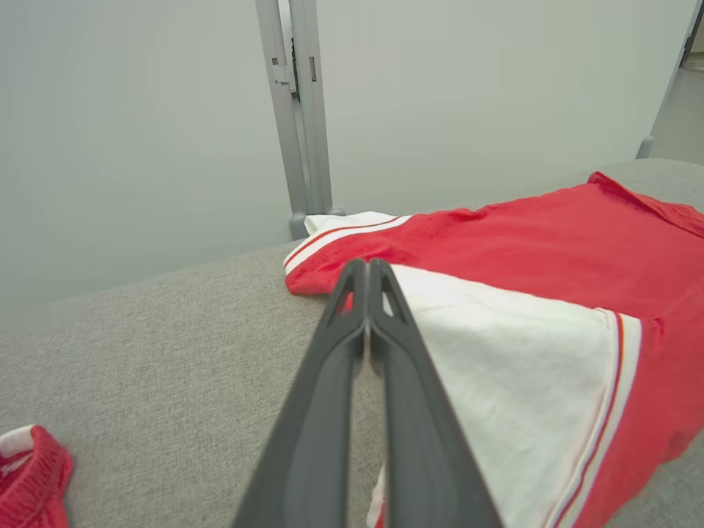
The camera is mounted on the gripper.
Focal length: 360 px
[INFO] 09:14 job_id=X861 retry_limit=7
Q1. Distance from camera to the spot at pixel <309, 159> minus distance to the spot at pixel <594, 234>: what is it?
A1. 29.6 cm

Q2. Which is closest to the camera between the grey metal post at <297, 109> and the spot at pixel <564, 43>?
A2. The grey metal post at <297, 109>

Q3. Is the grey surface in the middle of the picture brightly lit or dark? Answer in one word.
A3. Bright

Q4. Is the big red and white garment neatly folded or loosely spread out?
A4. It is loosely spread out, with parts of it bunched and turned over.

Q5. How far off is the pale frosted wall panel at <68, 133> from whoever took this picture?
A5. 47.9 cm

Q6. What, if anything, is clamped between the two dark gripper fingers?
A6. Nothing appears to be clamped between the fingers, whose tips are together.

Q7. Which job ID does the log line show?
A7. The log line shows job ID X861.

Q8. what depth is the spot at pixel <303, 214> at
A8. 68.1 cm

